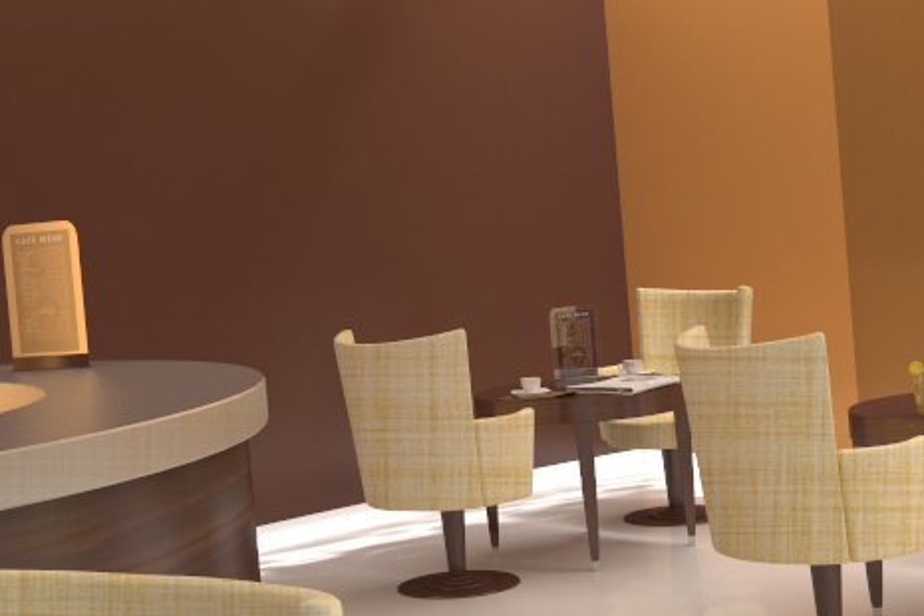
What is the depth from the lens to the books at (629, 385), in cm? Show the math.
Edges: (566, 389), (680, 381)
Physical size parallel to the image plane ≈ 45.6 cm
Apparent size = √((680 − 566)² + (389 − 381)²) = 114 px
Focal length ≈ 1760 px
Depth = focal length × physical size ÷ apparent size = 1760 × 45.6 ÷ 114 = 704.0 cm
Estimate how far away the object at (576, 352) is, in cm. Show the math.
Edges: (570, 306), (577, 383)
Physical size parallel to the image plane ≈ 32.3 cm
Apparent size = √((577 − 570)² + (383 − 306)²) = 77 px
Depth = focal length × physical size ÷ apparent size = 1760 × 32.3 ÷ 77 = 738.3 cm
